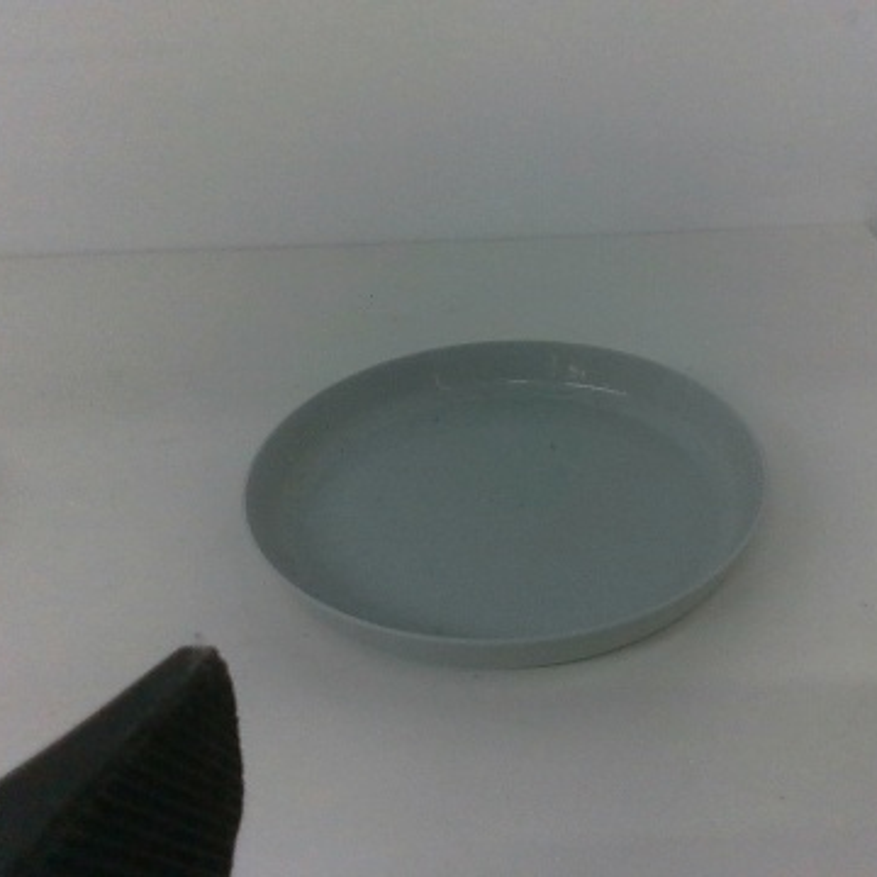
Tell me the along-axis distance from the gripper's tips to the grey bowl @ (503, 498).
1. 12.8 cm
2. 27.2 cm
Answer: 2.
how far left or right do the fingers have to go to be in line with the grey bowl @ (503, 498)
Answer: 1.2 cm left.
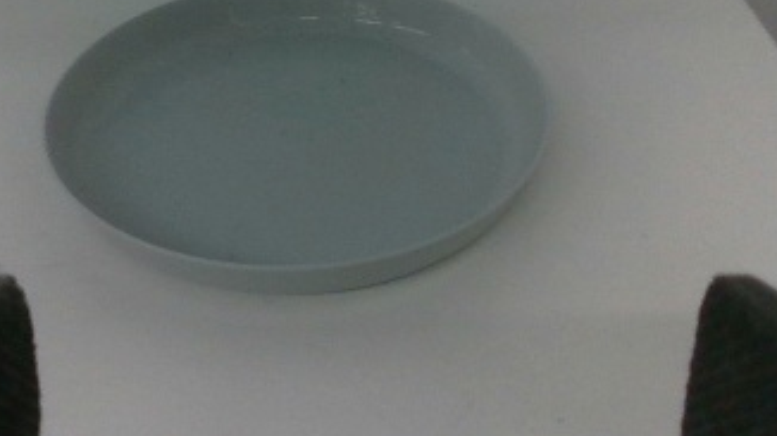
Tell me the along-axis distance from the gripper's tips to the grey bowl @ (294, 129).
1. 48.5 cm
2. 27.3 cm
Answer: 2.
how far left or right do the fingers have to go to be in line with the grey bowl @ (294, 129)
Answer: 1.2 cm left.
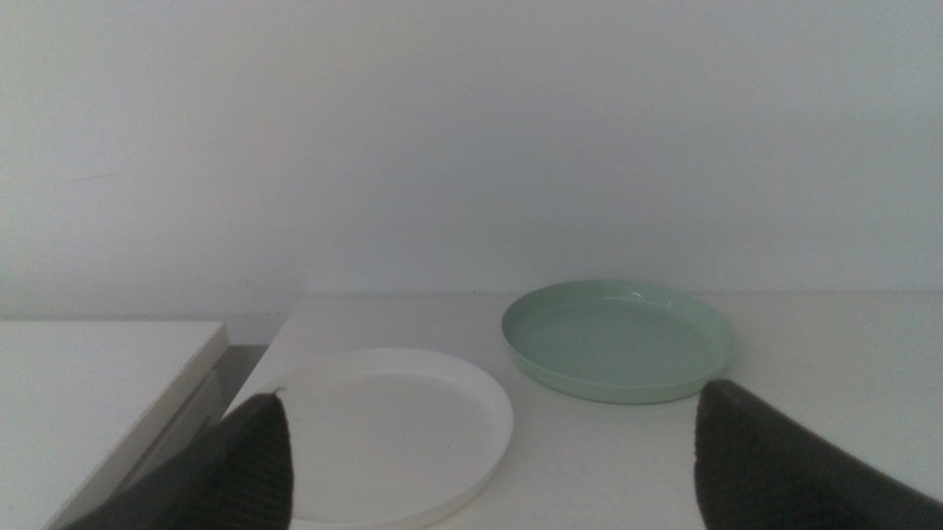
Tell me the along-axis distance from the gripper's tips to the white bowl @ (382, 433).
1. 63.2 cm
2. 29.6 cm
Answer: 2.
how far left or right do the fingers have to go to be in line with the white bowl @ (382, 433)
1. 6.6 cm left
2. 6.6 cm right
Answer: 1.
